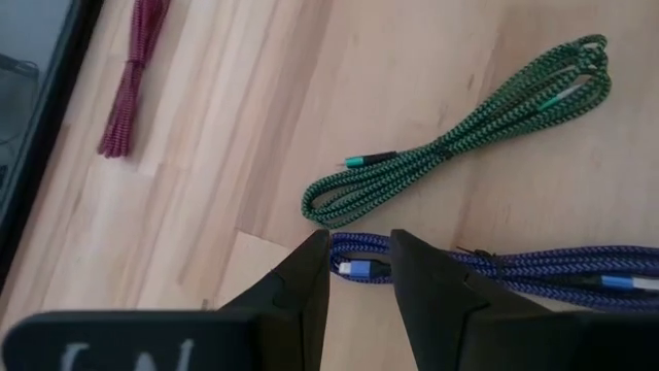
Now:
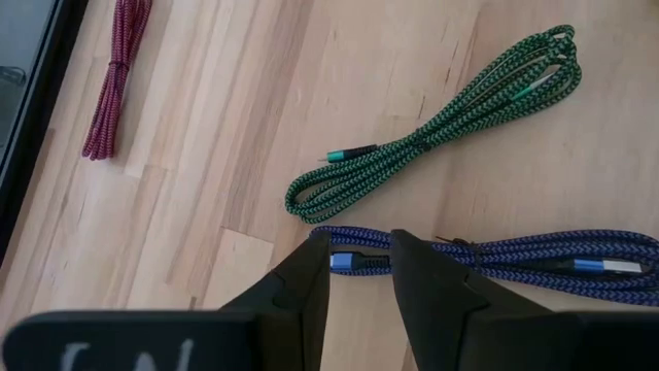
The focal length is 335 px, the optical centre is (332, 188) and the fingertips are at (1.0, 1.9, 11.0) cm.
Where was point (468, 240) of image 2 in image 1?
[490, 252]
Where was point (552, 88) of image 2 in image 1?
[581, 98]
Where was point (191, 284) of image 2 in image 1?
[202, 286]
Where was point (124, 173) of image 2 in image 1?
[137, 172]
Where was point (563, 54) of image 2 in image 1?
[594, 64]
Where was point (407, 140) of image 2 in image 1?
[428, 148]
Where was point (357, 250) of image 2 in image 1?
[375, 258]
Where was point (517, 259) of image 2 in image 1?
[541, 273]
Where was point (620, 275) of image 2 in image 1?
[649, 293]
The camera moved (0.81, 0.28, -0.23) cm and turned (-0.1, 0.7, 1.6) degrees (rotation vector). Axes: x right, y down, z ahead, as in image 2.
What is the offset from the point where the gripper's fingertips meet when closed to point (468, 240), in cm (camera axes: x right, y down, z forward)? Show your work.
Same point in image 1: (490, 252)
Lens distortion: small
Corrected for the turn = (490, 252) rotated by (0.1, -0.7, -1.6) degrees = (487, 247)
Disparity in x = 487 - 468 = 19 px
Pixels from centre = 487 - 332 = 155 px
Depth = (focal length · move right - pixels from centre · move ahead) / disparity = (335 · 0.81 - 155 · (-0.23)) / 19 = (271.35 - (-35.65)) / 19 = 307 / 19 = 16.2 cm
Right of the camera = (x - centre x) · depth / focal length = (468 - 332) · 16.2 / 335 = 6.6 cm
Down from the camera = (y - centre y) · depth / focal length = (240 - 188) · 16.2 / 335 = 2.5 cm
From the fingertips = (right, down, depth) - fingertips = (6.6, 2.5, 16.2) - (1.0, 1.9, 11.0) = (5.6, 0.6, 5.2) cm
Would the fingertips close on that exact spot? no
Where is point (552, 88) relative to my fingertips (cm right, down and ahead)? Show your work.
Same point in image 1: (581, 98)
Lens distortion: small
Corrected for the turn = (581, 98) rotated by (0.1, -0.7, -1.6) degrees = (572, 91)
Disparity in x = 572 - 552 = 20 px
Pixels from centre = 572 - 332 = 240 px
Depth = (focal length · move right - pixels from centre · move ahead) / disparity = (335 · 0.81 - 240 · (-0.23)) / 20 = (271.35 - (-55.2)) / 20 = 326.55 / 20 = 16.3 cm
Right of the camera ≈ 10.9 cm
Down from the camera ≈ -5.0 cm
From the fingertips = (right, down, depth) - fingertips = (10.9, -5.0, 16.3) - (1.0, 1.9, 11.0) = (9.9, -6.9, 5.3) cm
Would the fingertips close on that exact spot? no
